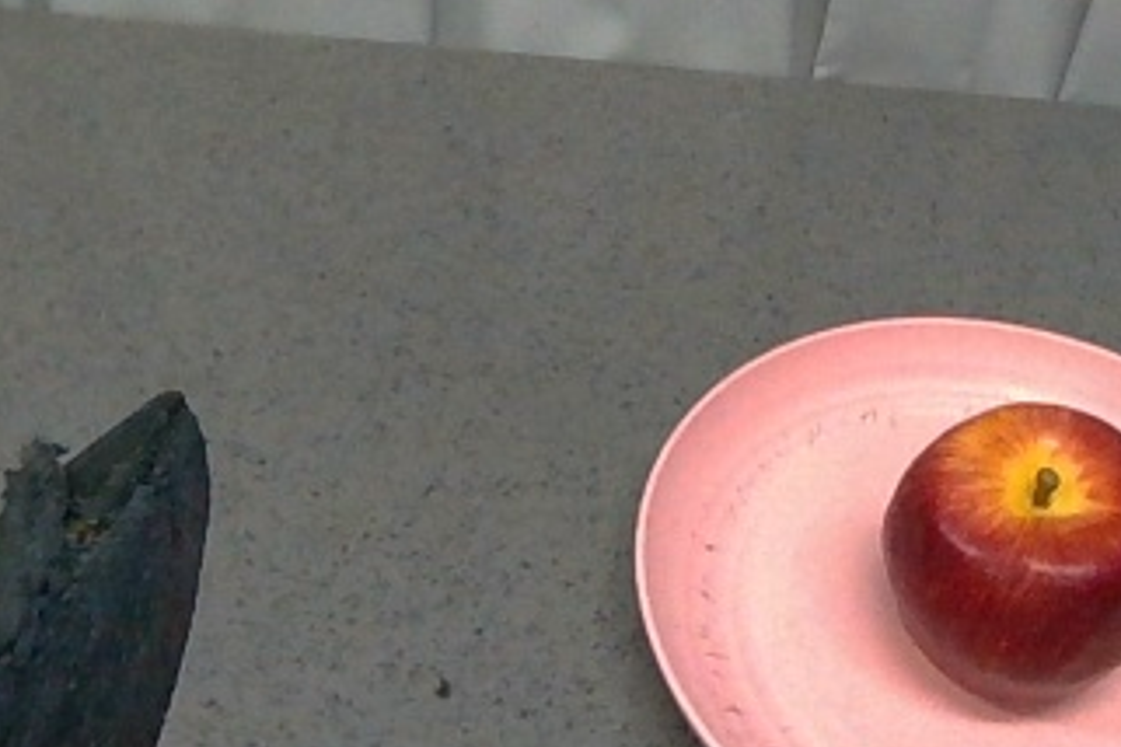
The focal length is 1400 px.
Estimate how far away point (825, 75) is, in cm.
72.6
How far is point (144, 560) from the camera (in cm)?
8.7
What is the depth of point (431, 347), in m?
0.539
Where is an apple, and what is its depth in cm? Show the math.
Position in the image: (1031, 521)
Endpoints: (958, 423), (1102, 675)
Size in the image = √((1102 − 958)² + (675 − 423)²) = 290 px
Real size ≈ 7.7 cm
Depth = focal length × real size ÷ size in the image = 1400 × 7.7 ÷ 290 = 37.2 cm
